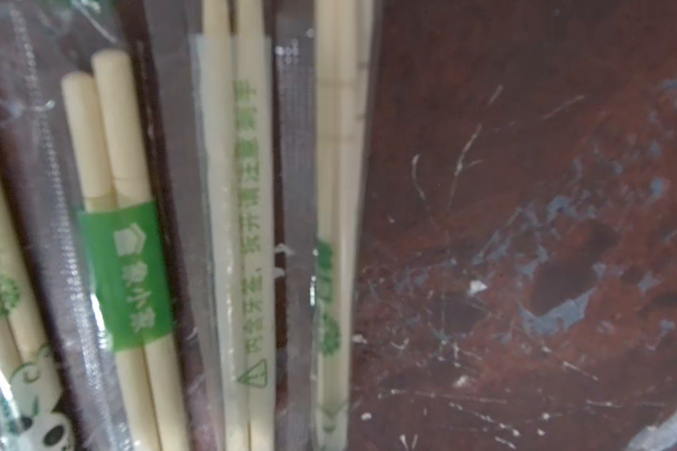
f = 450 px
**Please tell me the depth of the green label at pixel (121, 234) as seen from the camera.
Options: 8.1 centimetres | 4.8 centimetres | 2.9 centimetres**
8.1 centimetres

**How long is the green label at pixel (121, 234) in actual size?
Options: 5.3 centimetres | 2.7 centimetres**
2.7 centimetres

